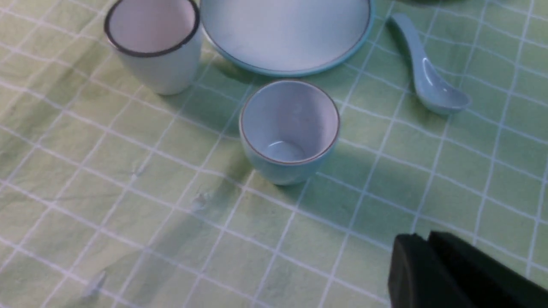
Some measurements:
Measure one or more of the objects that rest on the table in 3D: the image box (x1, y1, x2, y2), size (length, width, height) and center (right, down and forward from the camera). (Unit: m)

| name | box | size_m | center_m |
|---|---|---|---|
| light blue cup | [239, 80, 340, 185] | [0.072, 0.070, 0.075] | [0.012, -0.008, 0.316] |

